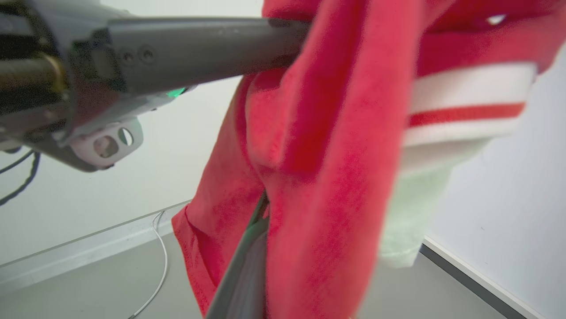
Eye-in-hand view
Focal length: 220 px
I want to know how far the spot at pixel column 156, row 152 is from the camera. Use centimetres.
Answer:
60.0cm
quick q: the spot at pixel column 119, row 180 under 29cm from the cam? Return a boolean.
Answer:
False
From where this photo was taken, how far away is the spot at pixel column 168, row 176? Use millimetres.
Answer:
632mm
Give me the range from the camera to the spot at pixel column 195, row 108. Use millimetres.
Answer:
606mm
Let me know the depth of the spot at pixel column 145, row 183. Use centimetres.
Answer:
61.1cm
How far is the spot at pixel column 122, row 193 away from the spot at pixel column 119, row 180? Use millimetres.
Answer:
39mm
